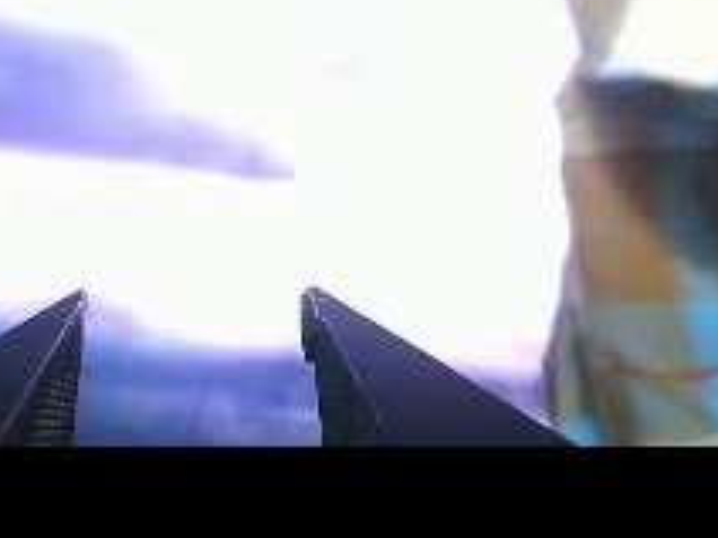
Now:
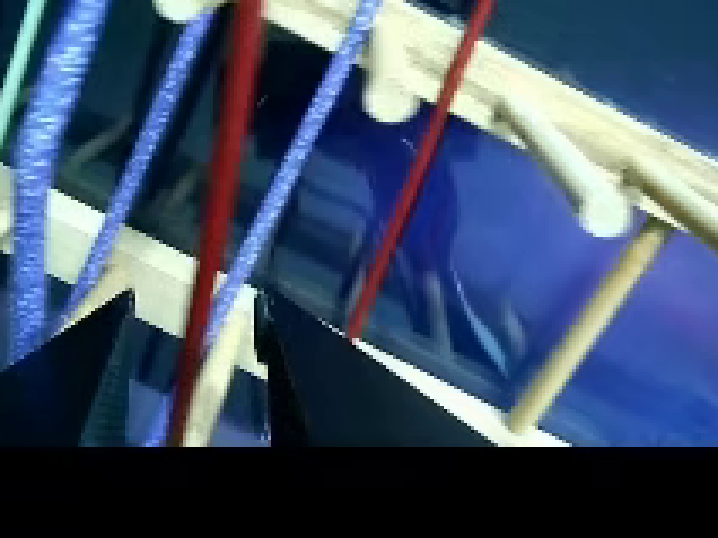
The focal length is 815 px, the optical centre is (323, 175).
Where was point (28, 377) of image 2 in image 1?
on the gripper
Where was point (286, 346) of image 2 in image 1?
on the gripper
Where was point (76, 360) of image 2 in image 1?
on the gripper
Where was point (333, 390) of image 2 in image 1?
on the gripper
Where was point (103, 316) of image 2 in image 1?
on the gripper
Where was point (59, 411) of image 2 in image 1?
on the gripper
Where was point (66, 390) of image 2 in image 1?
on the gripper
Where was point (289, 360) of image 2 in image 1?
on the gripper
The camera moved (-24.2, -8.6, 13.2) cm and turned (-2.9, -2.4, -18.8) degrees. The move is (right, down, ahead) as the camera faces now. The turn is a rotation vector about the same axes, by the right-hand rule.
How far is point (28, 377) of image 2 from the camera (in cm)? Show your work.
Match in image 1: it moves with the camera, so can't triangulate
Depth by eye ≈ 11.7 cm
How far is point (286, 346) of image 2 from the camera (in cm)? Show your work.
Match in image 1: it moves with the camera, so can't triangulate
Depth by eye ≈ 13.2 cm
